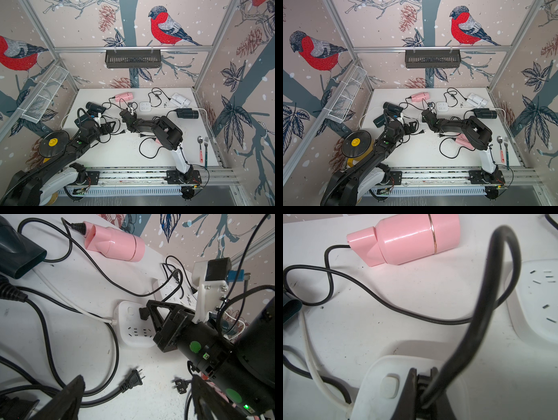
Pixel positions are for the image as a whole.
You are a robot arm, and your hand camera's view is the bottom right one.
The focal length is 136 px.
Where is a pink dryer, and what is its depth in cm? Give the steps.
Location: (409, 232)
Opposite edges: (355, 252), (459, 220)
Size in the image = √((459 - 355)² + (252 - 220)²) = 109 px
Real size ≈ 15.5 cm
Distance from the camera = focal length × real size / size in the image = 136 × 15.5 / 109 = 19.3 cm
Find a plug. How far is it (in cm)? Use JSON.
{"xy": [420, 384], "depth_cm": 8.3}
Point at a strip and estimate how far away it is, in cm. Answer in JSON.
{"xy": [377, 366], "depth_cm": 13.0}
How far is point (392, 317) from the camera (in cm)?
18.8
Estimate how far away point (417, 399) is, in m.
0.074
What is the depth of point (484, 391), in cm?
13.3
